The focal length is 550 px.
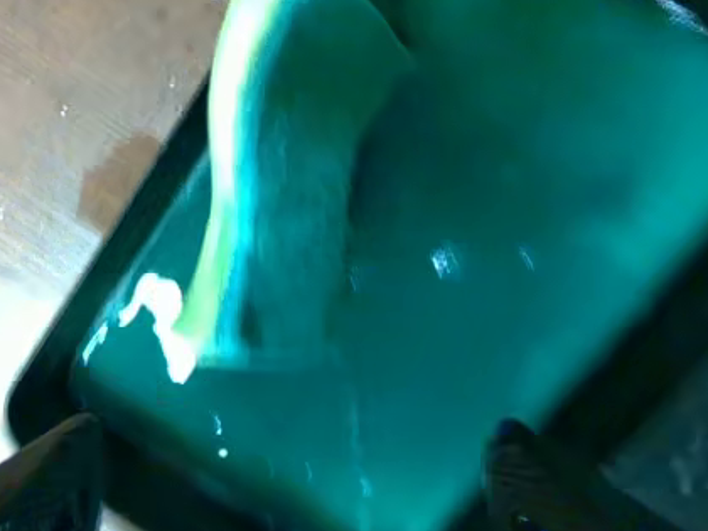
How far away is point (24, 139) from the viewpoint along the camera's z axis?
19.9 cm

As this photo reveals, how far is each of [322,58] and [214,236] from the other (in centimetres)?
6.0

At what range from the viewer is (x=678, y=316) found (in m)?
0.227

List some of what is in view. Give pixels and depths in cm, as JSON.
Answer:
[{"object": "sponge", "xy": [277, 169], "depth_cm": 15.6}]

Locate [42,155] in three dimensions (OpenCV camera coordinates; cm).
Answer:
(-12.1, -4.3, 20.1)

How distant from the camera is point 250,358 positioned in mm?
162

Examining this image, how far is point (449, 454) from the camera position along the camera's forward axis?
0.240 metres

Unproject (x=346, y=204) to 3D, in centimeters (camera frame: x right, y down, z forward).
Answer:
(-0.3, -2.0, 18.3)

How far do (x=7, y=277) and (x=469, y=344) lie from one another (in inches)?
7.54

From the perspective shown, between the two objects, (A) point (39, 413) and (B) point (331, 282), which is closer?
(B) point (331, 282)

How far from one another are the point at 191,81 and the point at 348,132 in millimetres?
69

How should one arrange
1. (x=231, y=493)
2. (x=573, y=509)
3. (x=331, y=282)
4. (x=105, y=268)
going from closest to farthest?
(x=573, y=509) → (x=331, y=282) → (x=105, y=268) → (x=231, y=493)

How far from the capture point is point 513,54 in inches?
7.91

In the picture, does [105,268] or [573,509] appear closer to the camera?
[573,509]

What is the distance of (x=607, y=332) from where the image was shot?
23.0 centimetres

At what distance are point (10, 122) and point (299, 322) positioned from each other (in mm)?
138

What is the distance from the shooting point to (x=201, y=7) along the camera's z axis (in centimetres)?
19.2

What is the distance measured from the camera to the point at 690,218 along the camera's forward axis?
0.721 feet
